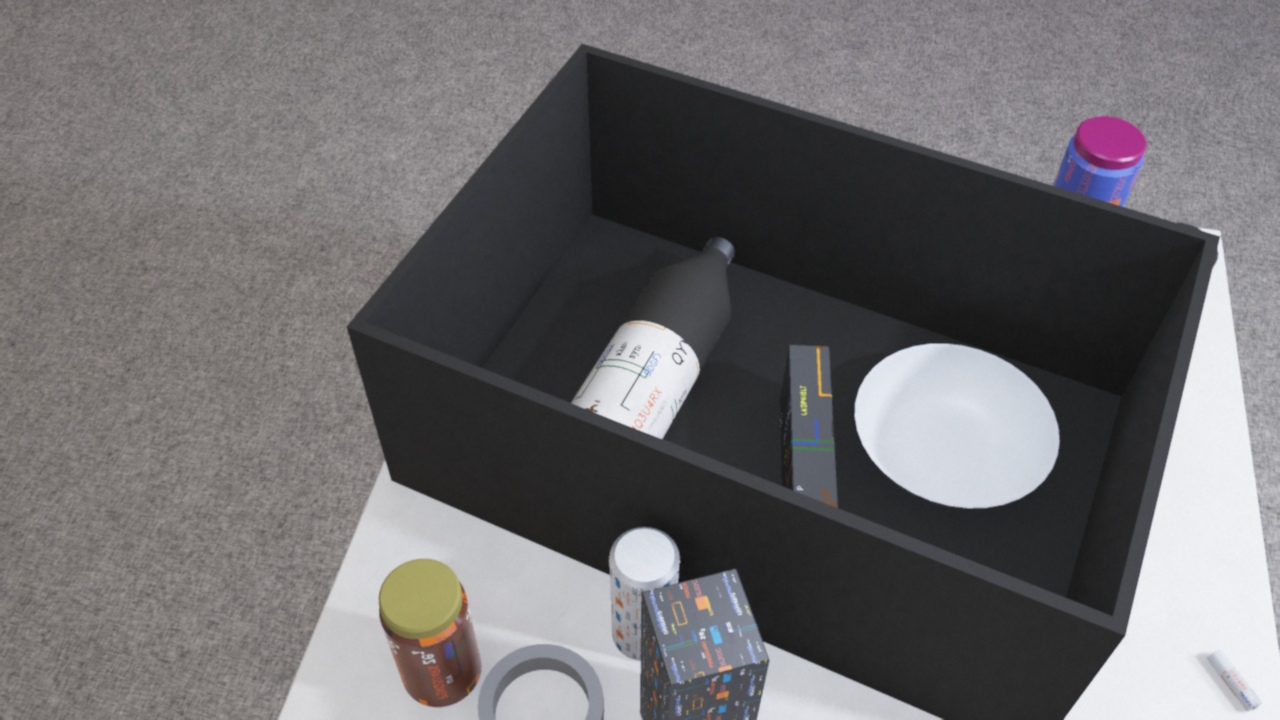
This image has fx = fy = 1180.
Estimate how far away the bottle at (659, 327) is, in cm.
111.4
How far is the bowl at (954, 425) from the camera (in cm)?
105.4
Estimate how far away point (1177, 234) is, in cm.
99.3
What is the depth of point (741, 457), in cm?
110.7
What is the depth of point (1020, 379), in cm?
111.6
